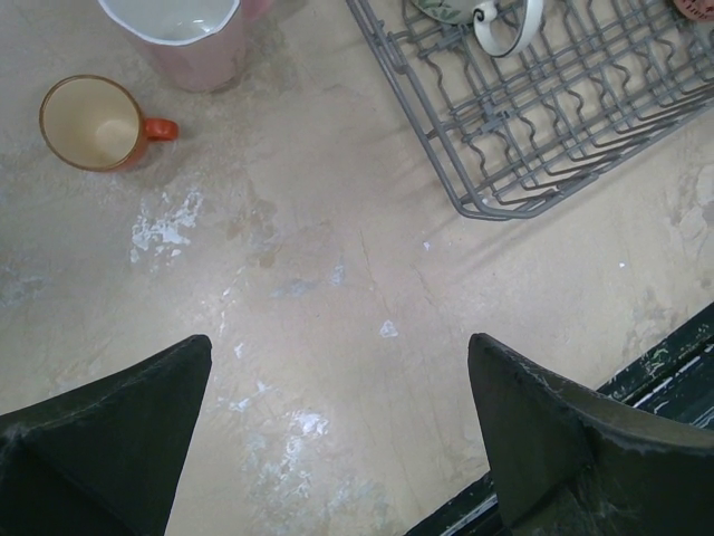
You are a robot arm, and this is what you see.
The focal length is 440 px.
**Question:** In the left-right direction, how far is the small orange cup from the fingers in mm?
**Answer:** Left 203 mm

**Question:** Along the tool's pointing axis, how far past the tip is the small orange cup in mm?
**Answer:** Roughly 237 mm

